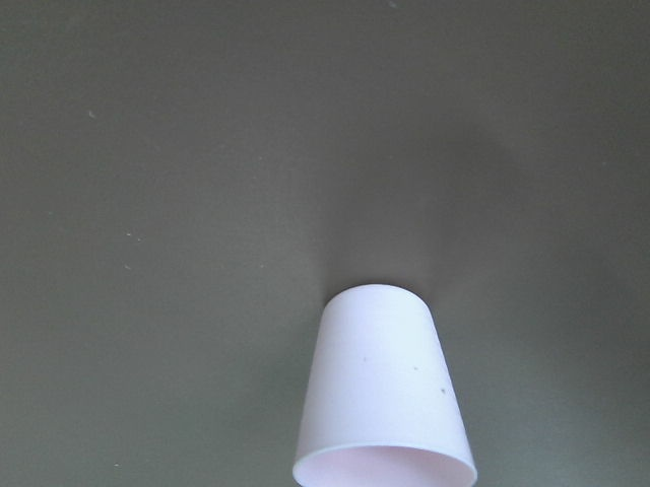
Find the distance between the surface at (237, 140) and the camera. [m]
0.175 m
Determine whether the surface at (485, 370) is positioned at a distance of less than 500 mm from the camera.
yes
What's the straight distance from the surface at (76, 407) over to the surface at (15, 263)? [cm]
17.4 cm
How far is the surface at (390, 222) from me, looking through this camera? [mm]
202 mm
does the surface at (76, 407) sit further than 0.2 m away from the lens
yes
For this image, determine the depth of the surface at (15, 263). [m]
0.235 m
